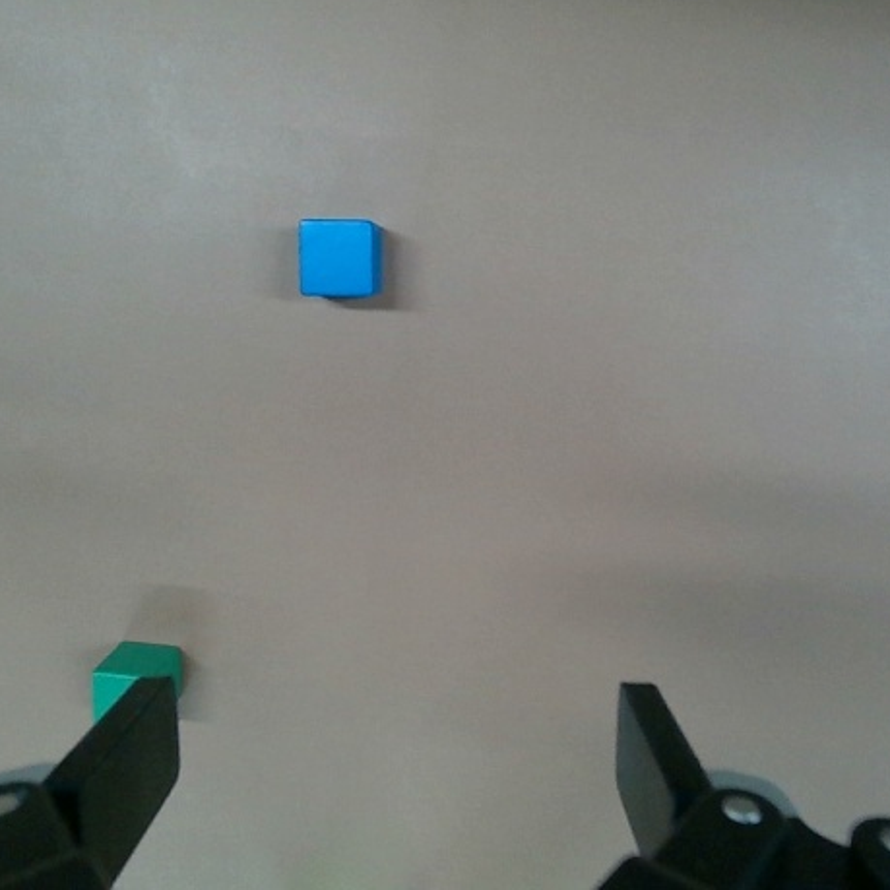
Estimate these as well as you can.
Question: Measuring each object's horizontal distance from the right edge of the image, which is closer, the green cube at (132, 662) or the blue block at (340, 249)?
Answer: The blue block

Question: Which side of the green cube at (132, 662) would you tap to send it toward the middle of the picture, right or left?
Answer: Left

